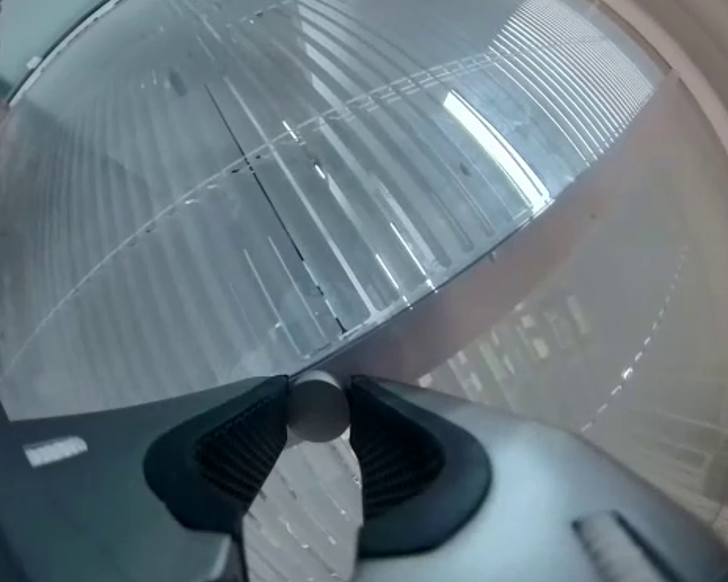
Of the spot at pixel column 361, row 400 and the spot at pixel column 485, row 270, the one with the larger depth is the spot at pixel column 485, row 270.
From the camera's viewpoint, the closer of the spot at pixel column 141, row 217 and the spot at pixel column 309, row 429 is the spot at pixel column 309, row 429.
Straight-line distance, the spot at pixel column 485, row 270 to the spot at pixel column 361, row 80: 0.178m.
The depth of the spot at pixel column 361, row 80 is 0.155m.
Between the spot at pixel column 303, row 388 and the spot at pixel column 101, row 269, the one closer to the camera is the spot at pixel column 303, row 388.
